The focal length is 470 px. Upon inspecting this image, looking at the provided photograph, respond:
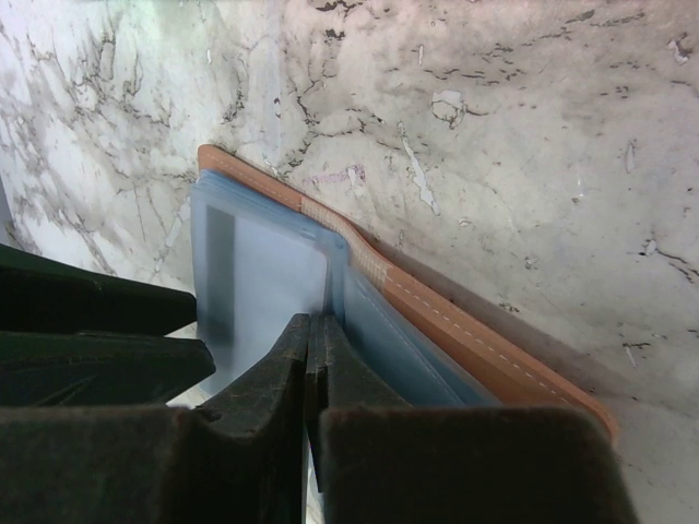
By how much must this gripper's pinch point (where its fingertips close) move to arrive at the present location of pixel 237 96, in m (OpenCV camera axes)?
(-0.027, -0.075, 0.009)

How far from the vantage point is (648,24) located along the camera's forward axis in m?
0.07

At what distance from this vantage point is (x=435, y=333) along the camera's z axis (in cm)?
11.2

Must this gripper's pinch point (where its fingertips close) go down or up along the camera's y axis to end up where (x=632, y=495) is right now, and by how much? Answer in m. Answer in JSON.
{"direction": "down", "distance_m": 0.029}

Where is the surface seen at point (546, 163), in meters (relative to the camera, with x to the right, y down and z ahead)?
(0.038, -0.019, 0.092)

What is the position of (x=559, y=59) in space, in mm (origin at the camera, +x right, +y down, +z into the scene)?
(38, -36, 85)

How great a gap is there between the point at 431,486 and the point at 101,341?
13.9 centimetres

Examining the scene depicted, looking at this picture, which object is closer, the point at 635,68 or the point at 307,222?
the point at 635,68

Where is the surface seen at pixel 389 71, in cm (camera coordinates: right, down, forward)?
(0.9, -4.5, 11.2)

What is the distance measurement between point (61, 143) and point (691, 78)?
35.5 cm

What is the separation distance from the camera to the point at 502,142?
97 mm

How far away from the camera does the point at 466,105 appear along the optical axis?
0.10 m

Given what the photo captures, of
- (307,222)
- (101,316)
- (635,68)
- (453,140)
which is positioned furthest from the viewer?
(101,316)

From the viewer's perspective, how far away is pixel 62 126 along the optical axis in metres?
0.30

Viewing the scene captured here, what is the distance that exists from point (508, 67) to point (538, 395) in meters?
0.07

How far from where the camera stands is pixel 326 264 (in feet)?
0.44

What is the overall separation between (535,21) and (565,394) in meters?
0.07

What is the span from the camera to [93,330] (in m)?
0.17

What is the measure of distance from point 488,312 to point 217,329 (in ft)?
0.36

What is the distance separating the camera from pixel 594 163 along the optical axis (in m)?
0.09

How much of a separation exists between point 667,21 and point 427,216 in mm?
58

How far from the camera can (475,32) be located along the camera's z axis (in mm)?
95

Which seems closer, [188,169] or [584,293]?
[584,293]

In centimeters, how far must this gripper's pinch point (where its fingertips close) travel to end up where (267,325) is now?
2.1

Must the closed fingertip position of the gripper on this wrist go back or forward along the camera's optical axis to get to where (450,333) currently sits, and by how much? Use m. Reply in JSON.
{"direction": "back", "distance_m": 0.040}

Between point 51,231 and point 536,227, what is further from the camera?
point 51,231

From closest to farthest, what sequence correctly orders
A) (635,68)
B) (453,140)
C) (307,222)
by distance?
(635,68) < (453,140) < (307,222)
